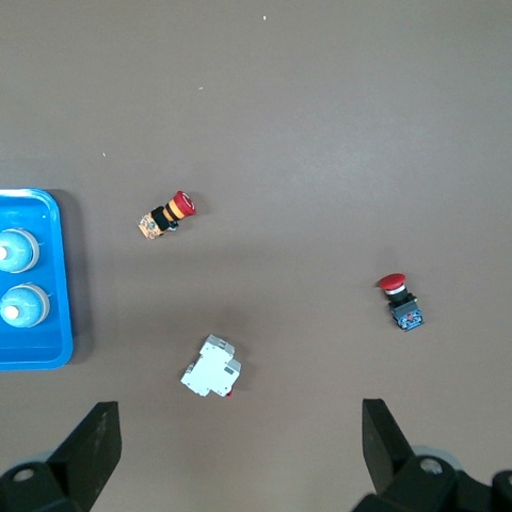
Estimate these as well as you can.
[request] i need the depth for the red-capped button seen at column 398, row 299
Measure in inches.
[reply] 22.9 inches
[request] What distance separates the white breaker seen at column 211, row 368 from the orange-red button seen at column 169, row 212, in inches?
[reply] 9.0 inches
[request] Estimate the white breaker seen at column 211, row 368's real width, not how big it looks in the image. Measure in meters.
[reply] 0.063 meters
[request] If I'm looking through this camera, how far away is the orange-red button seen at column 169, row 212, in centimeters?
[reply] 57.2 centimeters
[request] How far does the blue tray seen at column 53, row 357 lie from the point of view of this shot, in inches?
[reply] 23.9 inches
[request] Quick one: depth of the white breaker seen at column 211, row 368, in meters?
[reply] 0.593 meters
